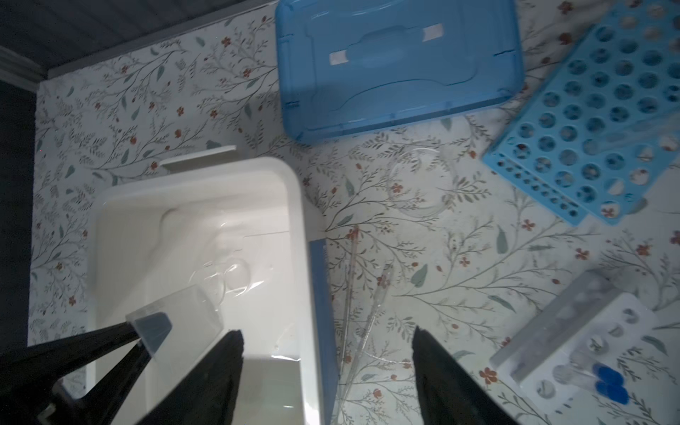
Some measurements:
### my fingertips and the blue lid located at (381, 64), less than 50 centimeters apart?
Options: Yes | No
Yes

